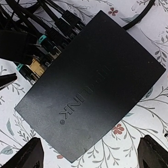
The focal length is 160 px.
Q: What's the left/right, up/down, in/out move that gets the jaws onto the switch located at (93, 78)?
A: 0.4 centimetres right / 0.2 centimetres up / 8.4 centimetres forward
